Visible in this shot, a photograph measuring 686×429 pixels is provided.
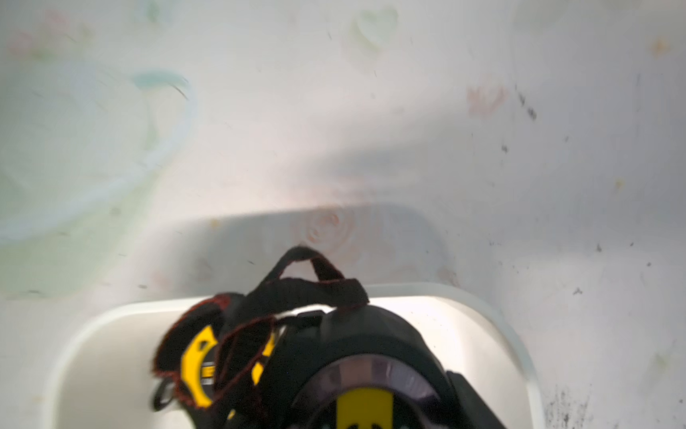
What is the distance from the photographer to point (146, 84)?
24.2 cm

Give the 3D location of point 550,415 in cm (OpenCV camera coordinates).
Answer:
(14.0, 12.6, 16.8)

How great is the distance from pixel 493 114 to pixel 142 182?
283mm

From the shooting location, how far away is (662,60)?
0.196m

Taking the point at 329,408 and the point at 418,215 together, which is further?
the point at 418,215

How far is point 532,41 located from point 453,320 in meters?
0.208

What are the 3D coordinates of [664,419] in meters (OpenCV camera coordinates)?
(0.211, 0.125, 0.160)

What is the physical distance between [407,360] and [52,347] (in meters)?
0.292

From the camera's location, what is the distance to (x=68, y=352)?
143 mm

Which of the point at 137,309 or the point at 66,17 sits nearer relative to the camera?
the point at 137,309

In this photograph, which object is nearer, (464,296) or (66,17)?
(464,296)

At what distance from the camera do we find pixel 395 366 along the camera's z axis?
2.80 inches

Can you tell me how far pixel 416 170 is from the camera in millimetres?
204

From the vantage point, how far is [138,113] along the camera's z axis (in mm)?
238

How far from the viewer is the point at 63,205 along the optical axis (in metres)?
0.232

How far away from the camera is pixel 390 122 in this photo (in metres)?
0.212

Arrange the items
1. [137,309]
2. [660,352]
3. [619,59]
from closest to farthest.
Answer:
[137,309] < [660,352] < [619,59]

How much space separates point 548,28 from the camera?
0.210 metres

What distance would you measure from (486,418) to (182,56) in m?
0.302

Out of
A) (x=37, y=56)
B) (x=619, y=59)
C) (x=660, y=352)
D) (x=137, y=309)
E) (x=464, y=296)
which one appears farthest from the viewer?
(x=37, y=56)

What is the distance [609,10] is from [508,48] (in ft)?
0.263

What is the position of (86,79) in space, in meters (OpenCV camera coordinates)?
(-0.222, -0.108, 0.249)

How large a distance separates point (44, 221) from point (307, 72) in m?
0.247
